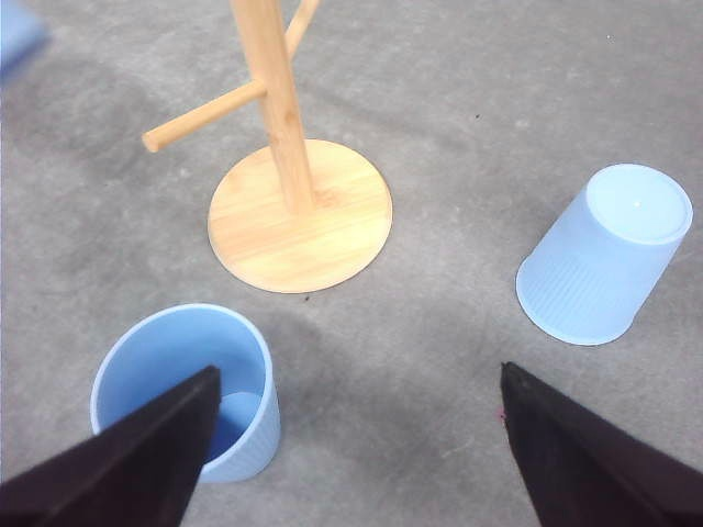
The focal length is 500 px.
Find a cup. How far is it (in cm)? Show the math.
Location: (584, 282)
Edges: (546, 331), (669, 178)
Span in pixels = sqrt((669 - 546)^2 + (331 - 178)^2) = 196 px
Actual span ≈ 12.4 cm
Depth = focal length * actual span / span in pixels = 500 * 12.4 / 196 = 31.6 cm
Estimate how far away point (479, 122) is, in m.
0.461
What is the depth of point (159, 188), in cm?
43.3
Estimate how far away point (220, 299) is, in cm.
37.5
